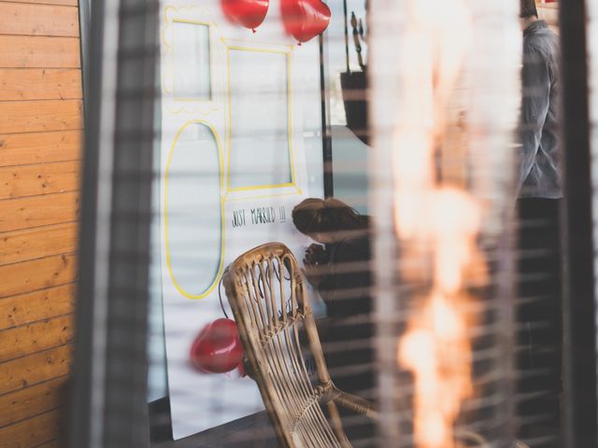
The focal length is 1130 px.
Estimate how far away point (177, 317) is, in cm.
436.4
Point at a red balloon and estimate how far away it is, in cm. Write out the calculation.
Position in the image: (217, 348)
Endpoints: (199, 371), (235, 324)
Apparent size = √((235 - 199)² + (371 - 324)²) = 59 px
True size ≈ 22.9 cm
Distance = focal length × true size / apparent size = 1130 × 22.9 / 59 = 438.6 cm
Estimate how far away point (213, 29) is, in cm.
442.7
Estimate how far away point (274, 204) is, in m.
4.765
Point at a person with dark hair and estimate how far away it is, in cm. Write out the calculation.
Position in the image: (343, 297)
Endpoints: (328, 198), (365, 444)
Apparent size = √((365 - 328)² + (444 - 198)²) = 249 px
True size ≈ 91.4 cm
Distance = focal length × true size / apparent size = 1130 × 91.4 / 249 = 414.8 cm
